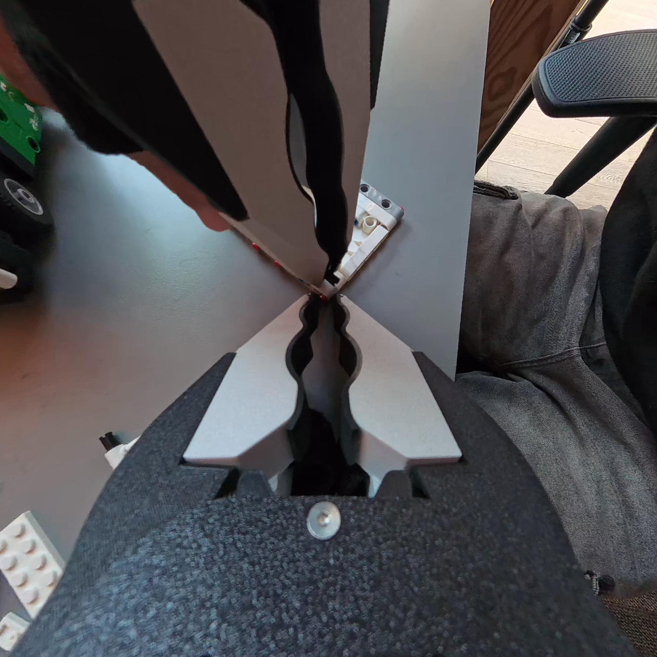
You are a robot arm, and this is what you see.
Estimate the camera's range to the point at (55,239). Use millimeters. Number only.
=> 150
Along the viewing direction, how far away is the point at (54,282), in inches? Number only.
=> 5.7
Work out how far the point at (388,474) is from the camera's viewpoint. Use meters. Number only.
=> 0.060
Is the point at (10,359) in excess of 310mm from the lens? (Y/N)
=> N
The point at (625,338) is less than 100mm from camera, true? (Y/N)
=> N
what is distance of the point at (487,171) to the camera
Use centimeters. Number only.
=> 110.7
